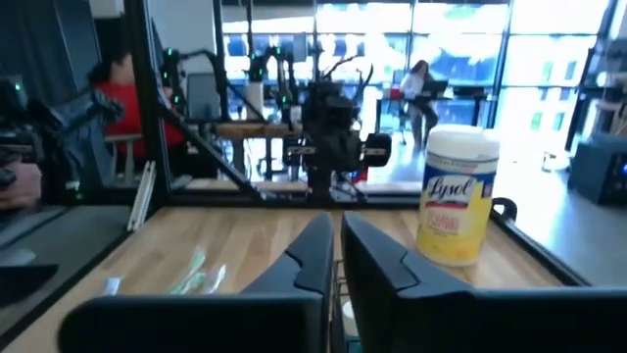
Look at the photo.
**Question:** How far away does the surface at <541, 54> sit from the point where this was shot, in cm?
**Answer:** The surface at <541, 54> sits about 418.4 centimetres away.

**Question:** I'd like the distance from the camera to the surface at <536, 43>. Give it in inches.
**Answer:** The camera is 163.7 inches from the surface at <536, 43>.

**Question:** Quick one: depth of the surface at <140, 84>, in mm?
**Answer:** I'd estimate 641 millimetres.

